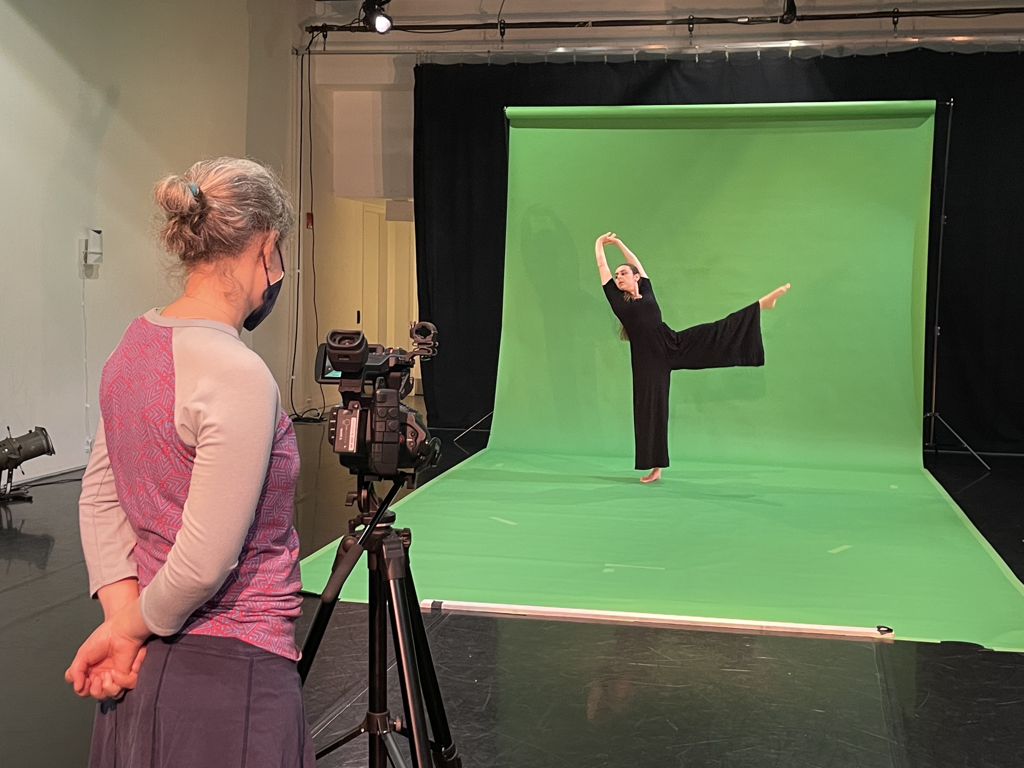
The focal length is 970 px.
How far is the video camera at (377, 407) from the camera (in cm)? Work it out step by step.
Edge pixels: (411, 323), (411, 488)
True size ≈ 23.8 cm
Apparent size = 488 - 323 = 165 px
Depth = focal length × true size / apparent size = 970 × 23.8 / 165 = 139.9 cm
